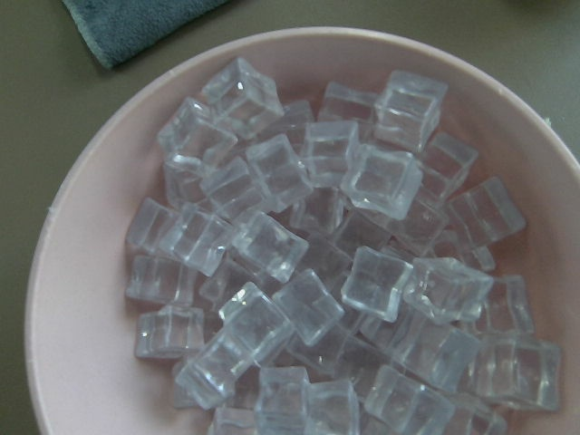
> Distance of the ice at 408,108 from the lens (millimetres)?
~165 millimetres.
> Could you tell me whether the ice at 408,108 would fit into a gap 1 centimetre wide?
No.
